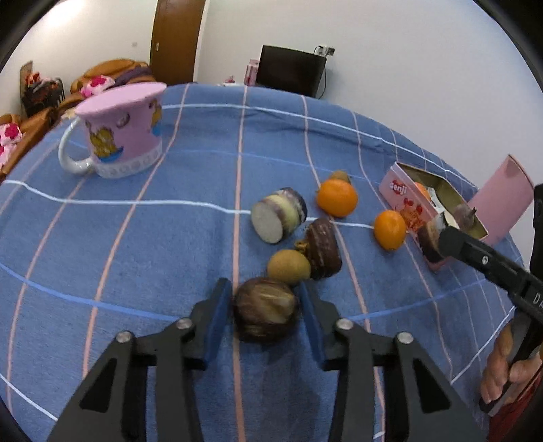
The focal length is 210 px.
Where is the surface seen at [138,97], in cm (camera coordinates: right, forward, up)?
(-11.0, 12.7, 11.7)

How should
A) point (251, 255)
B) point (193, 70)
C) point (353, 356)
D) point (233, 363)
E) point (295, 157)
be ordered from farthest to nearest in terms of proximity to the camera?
point (193, 70) > point (295, 157) > point (251, 255) > point (233, 363) > point (353, 356)

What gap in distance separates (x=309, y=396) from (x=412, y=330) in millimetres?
101

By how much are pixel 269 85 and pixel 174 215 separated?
6.286 feet

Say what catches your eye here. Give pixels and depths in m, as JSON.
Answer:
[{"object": "dark brown cut chunk", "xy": [322, 248], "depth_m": 0.123}, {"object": "small olive-green kiwi", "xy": [289, 271], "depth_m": 0.120}, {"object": "blue checked tablecloth", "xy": [136, 255], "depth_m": 0.120}, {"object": "pink tin box", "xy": [407, 203], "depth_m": 0.211}, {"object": "flat lid", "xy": [122, 97], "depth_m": 0.125}]

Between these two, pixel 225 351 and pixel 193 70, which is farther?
pixel 193 70

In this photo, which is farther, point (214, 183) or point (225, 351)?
point (214, 183)

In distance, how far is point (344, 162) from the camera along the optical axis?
0.880 feet

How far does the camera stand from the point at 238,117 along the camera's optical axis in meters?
0.250

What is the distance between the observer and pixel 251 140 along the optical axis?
0.245m

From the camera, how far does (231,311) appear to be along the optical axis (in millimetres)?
114

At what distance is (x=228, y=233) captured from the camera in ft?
0.498

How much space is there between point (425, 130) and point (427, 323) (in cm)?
126.1

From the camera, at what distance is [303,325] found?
0.387 ft

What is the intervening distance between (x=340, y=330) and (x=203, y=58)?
427.0 centimetres

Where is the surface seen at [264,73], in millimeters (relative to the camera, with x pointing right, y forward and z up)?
(-9, 1523, 1472)

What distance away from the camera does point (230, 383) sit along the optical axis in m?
0.087

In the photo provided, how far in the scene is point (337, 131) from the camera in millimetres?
273
